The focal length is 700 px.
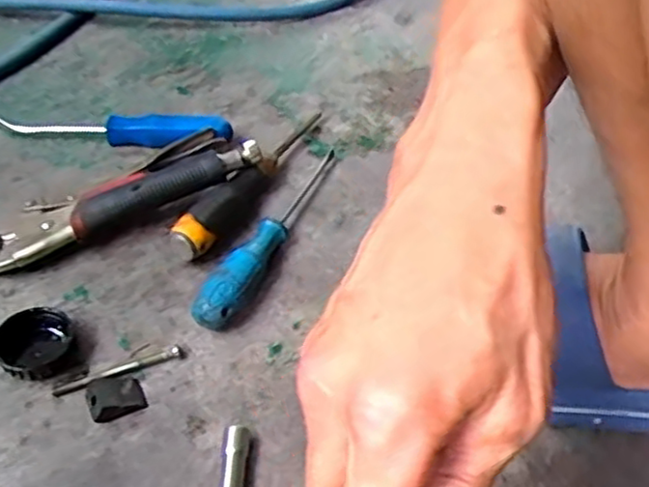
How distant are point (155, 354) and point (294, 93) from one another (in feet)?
0.987

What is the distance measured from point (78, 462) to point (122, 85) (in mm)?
362

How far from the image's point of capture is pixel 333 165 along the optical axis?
568 millimetres

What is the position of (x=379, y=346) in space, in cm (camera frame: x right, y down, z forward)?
(1.6, 3.0, 20.0)

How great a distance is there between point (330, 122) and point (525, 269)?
421mm

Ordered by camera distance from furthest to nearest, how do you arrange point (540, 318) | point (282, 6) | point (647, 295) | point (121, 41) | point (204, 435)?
point (282, 6) → point (121, 41) → point (204, 435) → point (647, 295) → point (540, 318)

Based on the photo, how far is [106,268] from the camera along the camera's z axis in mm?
480

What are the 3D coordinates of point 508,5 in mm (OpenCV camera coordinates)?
(69, -89, 260)

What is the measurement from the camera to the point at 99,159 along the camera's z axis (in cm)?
55.7

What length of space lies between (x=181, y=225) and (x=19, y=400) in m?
0.145

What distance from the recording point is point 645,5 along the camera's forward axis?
193 mm

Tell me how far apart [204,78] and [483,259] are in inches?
19.54

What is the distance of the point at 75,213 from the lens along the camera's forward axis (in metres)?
0.477

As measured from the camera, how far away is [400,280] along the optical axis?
0.700 ft

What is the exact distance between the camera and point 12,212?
0.506 meters

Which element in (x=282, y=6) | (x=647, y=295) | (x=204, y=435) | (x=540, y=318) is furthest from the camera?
(x=282, y=6)

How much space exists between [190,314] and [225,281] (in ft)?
0.111

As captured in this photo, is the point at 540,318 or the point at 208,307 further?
the point at 208,307

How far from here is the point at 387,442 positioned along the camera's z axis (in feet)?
0.615

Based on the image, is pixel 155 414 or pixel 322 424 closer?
pixel 322 424

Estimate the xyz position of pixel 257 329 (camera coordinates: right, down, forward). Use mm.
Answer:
(-44, 56, 454)

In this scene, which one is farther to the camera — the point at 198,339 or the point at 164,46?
the point at 164,46

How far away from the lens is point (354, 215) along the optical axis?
1.753 feet
